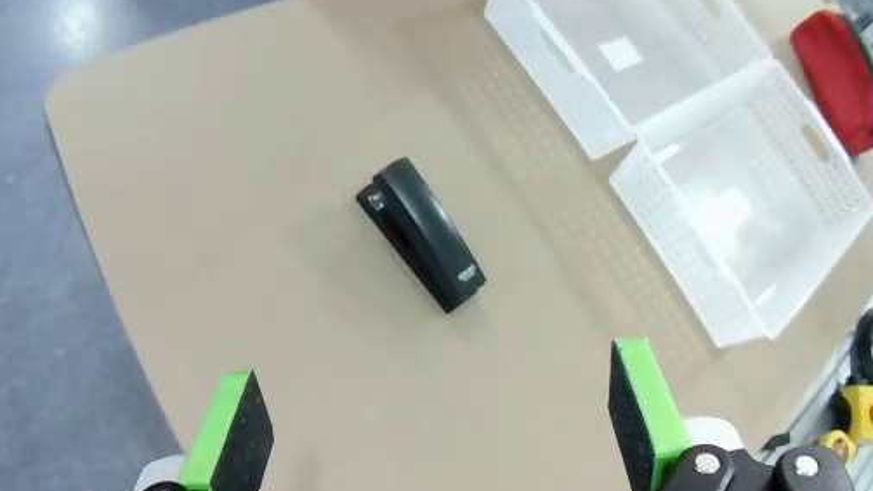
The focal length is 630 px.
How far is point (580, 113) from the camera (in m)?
0.563
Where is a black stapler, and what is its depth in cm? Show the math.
Location: (400, 202)
Edges: (379, 174), (469, 295)
Size in pixels = sqrt((469 - 379)^2 + (295 - 174)^2) = 151 px
Real size: about 11.0 cm
Depth = focal length * real size / size in pixels = 630 * 11.0 / 151 = 45.9 cm
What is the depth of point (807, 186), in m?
0.634
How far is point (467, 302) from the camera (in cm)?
48.7
